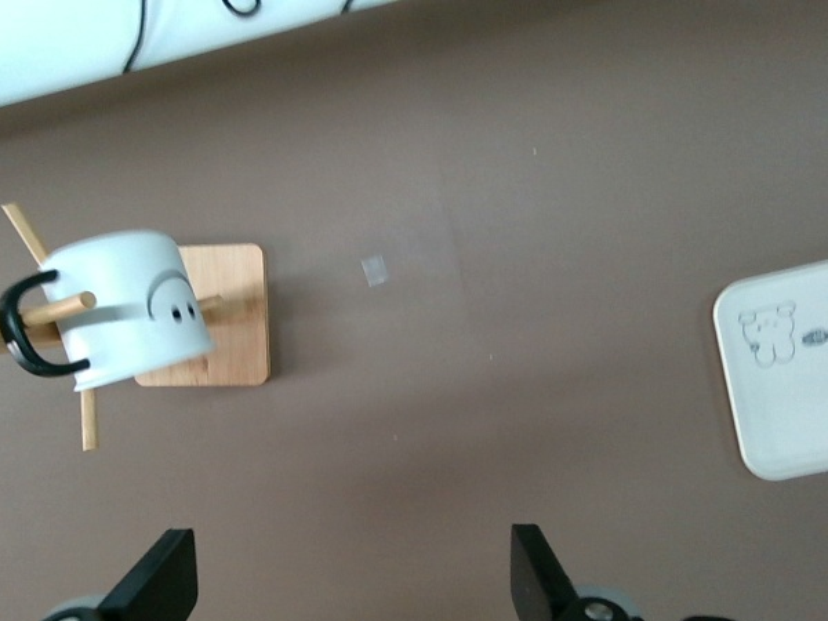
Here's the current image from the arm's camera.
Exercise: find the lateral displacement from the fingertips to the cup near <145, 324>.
Left 14.1 cm.

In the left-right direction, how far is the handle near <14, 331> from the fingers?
Left 20.2 cm.

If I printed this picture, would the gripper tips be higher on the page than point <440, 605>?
Yes.

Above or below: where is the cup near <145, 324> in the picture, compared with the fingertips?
Above.

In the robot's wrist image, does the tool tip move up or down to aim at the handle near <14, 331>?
Up.

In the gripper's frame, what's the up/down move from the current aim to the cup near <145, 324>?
Up 5.5 cm.

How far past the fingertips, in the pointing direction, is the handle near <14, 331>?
13.9 cm.

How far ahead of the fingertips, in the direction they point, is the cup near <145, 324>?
16.9 cm.

